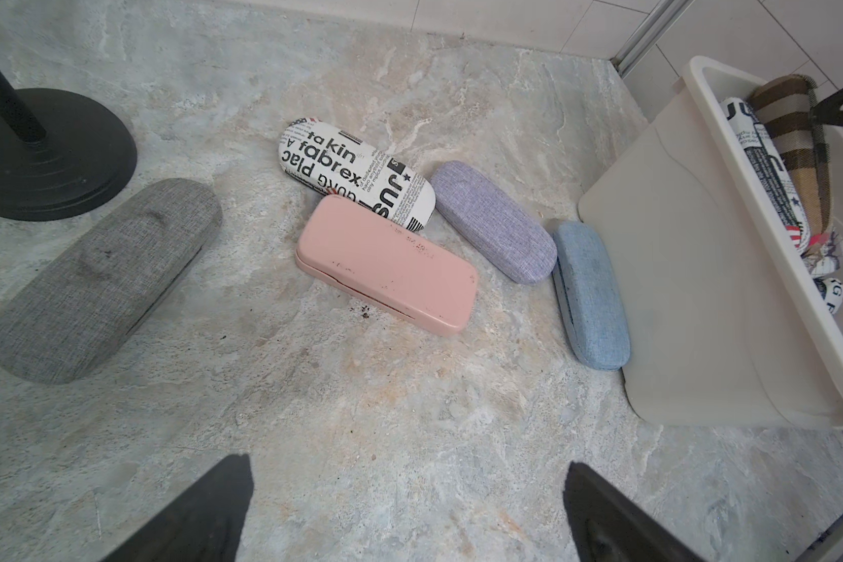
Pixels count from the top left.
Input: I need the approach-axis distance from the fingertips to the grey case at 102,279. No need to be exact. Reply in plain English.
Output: Estimated 13cm.
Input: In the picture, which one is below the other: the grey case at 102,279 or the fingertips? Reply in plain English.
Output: In the picture, the fingertips are below the grey case at 102,279.
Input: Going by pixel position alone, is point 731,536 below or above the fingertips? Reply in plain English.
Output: Point 731,536 appears below the fingertips in the image.
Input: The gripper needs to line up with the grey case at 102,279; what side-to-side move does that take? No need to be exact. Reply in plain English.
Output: 20cm to the left, approximately.
